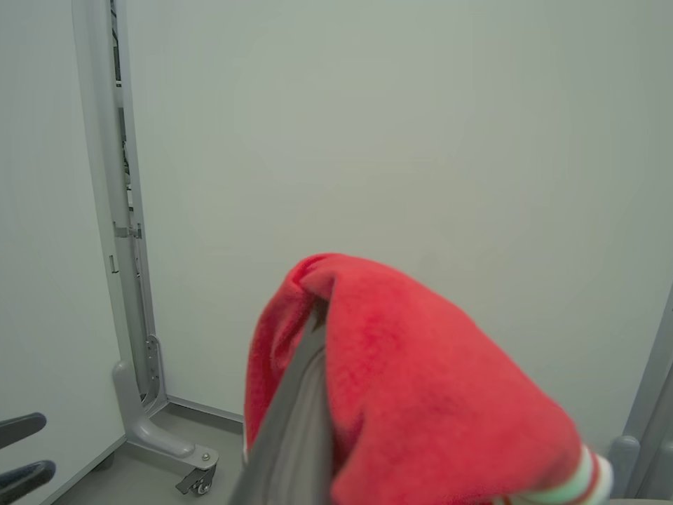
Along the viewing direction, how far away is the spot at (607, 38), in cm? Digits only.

43.5

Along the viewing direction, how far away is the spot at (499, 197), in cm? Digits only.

52.9

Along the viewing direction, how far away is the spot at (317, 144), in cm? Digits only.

58.6

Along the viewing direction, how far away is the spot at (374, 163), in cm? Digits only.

56.9

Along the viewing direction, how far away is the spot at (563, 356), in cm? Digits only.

55.5

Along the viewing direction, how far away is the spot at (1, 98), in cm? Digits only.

44.7

